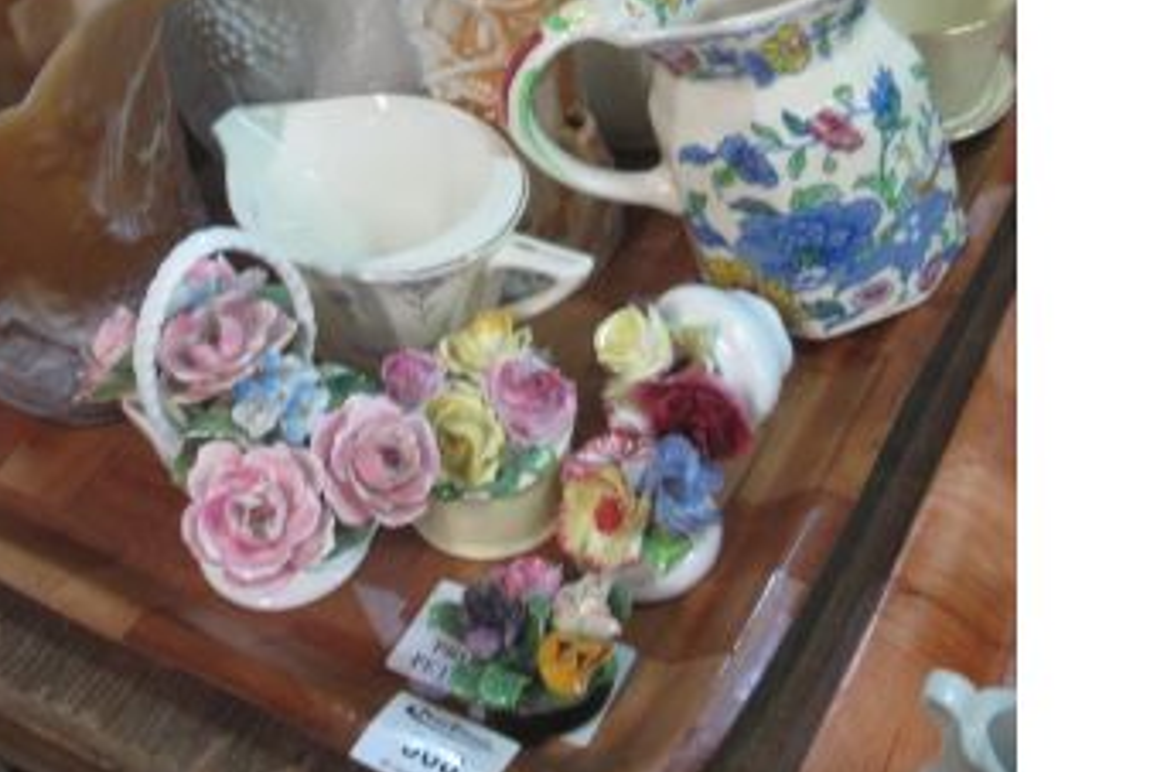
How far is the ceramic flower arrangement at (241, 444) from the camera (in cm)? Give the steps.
Edges: (111, 314), (348, 581)
True span: about 14.3 cm
Span in the image = sqrt((348 - 111)^2 + (581 - 314)^2) = 357 px
Focal length: about 1530 px
Depth = focal length * true span / span in the image = 1530 * 14.3 / 357 = 61.3 cm
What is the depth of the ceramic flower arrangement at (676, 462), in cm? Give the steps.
Edges: (747, 290), (624, 598)
True span: about 13.1 cm
Span in the image = sqrt((747 - 624)^2 + (598 - 290)^2) = 332 px
Depth = focal length * true span / span in the image = 1530 * 13.1 / 332 = 60.4 cm
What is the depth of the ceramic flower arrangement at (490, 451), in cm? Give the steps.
Edges: (488, 312), (487, 561)
True span: about 10.1 cm
Span in the image = sqrt((488 - 487)^2 + (561 - 312)^2) = 249 px
Depth = focal length * true span / span in the image = 1530 * 10.1 / 249 = 62.1 cm
